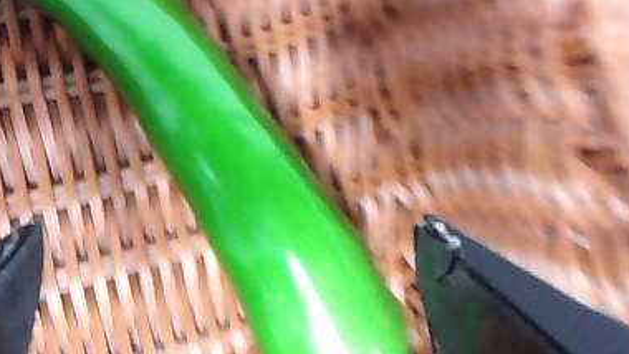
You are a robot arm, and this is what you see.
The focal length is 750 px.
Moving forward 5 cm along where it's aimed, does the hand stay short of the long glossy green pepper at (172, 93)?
no

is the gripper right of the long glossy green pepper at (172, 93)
yes

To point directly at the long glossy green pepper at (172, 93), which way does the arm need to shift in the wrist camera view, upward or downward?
up

